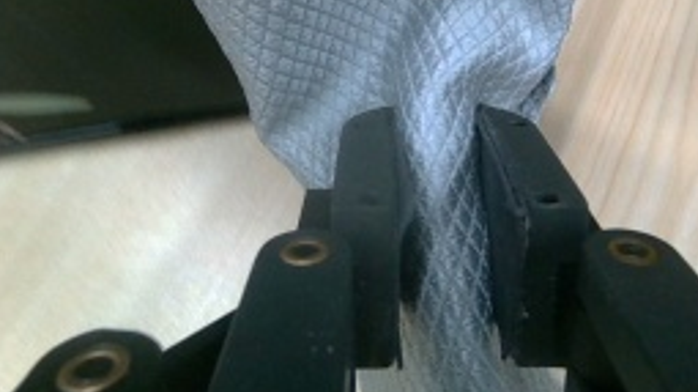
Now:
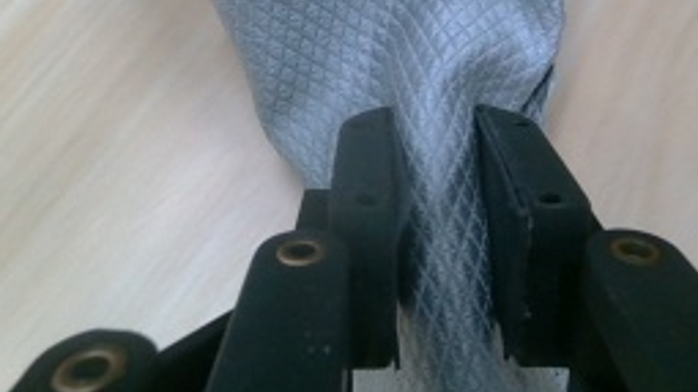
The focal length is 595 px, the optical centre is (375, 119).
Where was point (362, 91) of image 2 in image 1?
moved
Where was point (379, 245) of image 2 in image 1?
on the gripper
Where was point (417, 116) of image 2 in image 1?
moved
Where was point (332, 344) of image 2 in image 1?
on the gripper
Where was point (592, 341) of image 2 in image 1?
on the gripper
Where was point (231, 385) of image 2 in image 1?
on the gripper
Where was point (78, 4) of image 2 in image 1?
out of view
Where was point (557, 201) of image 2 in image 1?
on the gripper
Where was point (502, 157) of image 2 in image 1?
on the gripper
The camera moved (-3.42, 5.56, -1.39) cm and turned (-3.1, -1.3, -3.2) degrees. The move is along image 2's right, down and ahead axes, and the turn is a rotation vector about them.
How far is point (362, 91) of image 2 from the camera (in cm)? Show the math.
Match in image 1: it moved, so can't triangulate
Depth ≈ 9.5 cm
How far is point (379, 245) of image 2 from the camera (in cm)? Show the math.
Match in image 1: it moves with the camera, so can't triangulate
Depth ≈ 7.0 cm
